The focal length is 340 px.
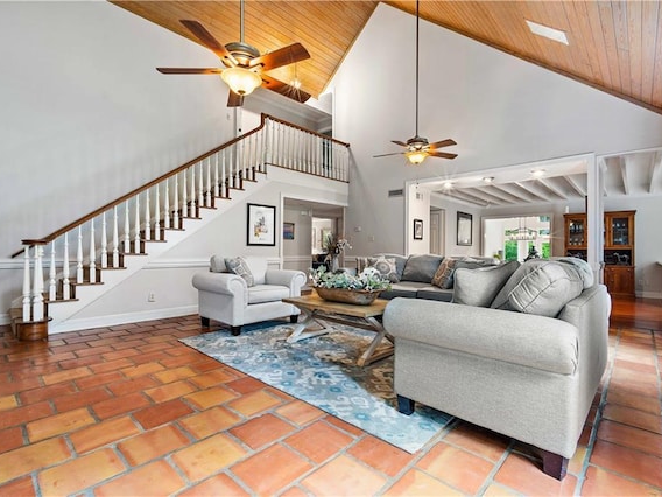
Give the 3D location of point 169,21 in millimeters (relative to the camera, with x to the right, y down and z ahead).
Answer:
(-2717, -3828, 5799)

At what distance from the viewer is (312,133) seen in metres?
6.89

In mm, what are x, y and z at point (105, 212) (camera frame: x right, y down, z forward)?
(-3068, -487, 4701)

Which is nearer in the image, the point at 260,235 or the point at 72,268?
the point at 72,268

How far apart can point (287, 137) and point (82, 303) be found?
14.3 feet

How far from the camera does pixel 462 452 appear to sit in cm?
165

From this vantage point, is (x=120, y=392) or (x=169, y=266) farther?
(x=169, y=266)

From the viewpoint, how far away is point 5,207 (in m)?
4.38

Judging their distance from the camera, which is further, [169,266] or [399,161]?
[399,161]

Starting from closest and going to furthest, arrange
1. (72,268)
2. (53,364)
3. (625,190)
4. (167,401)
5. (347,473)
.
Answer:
1. (347,473)
2. (167,401)
3. (53,364)
4. (72,268)
5. (625,190)

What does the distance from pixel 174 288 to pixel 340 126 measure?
4.98 meters

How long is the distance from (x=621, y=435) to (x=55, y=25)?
7349 millimetres

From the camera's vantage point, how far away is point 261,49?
22.2 ft

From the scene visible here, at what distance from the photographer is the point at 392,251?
681 cm

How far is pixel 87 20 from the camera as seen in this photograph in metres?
5.03

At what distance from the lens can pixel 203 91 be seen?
633 cm

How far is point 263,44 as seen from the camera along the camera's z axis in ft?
21.9

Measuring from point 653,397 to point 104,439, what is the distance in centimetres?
338

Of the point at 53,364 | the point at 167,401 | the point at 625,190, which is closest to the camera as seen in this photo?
the point at 167,401

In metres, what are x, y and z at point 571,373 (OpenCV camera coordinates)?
(0.99, 0.51, 1.38)

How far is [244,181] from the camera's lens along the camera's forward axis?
5.75 m

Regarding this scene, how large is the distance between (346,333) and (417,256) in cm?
196

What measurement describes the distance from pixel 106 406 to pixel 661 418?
3.35 metres
